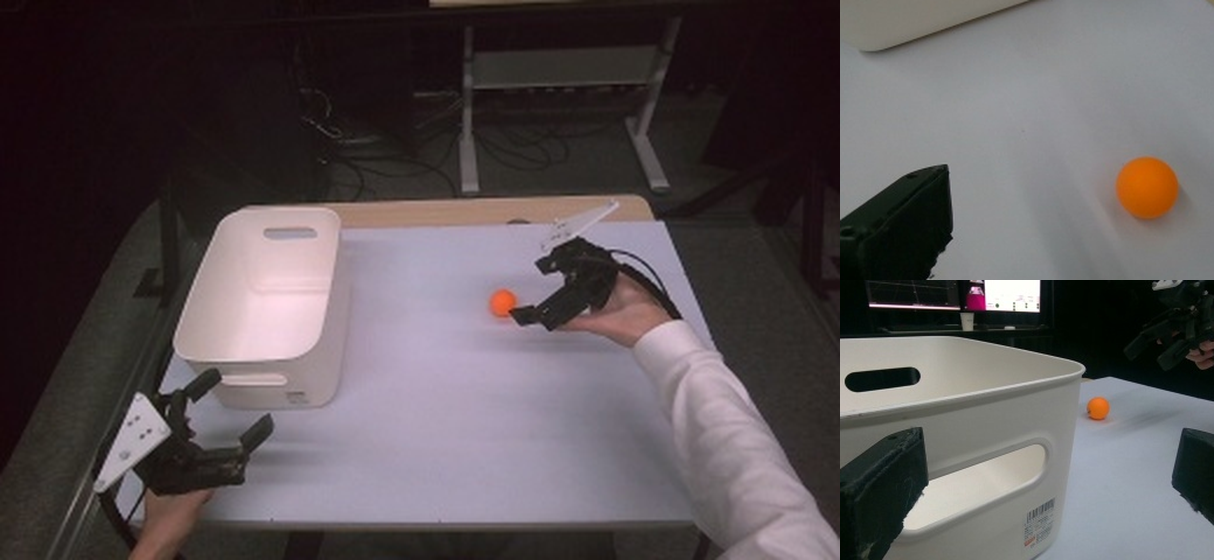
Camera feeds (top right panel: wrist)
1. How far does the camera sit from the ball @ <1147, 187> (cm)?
18.1 centimeters, roughly.
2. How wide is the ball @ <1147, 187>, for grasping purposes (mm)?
About 40 millimeters, judging by the image.
